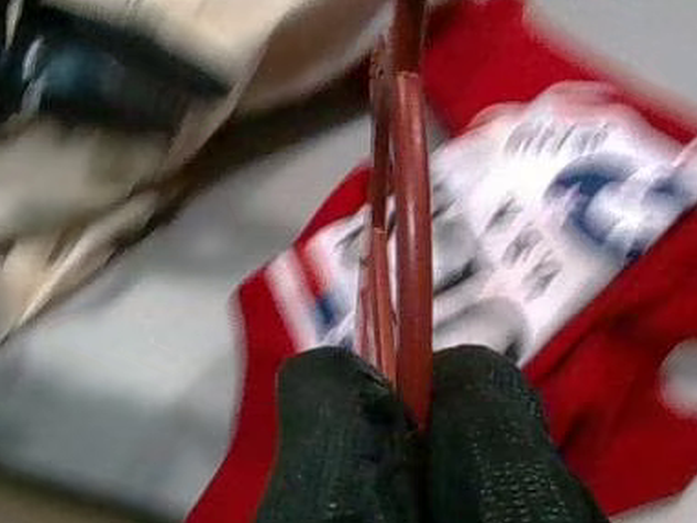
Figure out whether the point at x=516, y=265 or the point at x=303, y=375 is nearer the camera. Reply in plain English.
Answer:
It looks like the point at x=303, y=375 is nearer.
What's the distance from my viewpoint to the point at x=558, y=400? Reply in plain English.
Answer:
Depth: 0.234 m.
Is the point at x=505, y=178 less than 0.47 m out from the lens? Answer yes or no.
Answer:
Yes
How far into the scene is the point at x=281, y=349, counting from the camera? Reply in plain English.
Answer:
About 0.270 m from the camera.
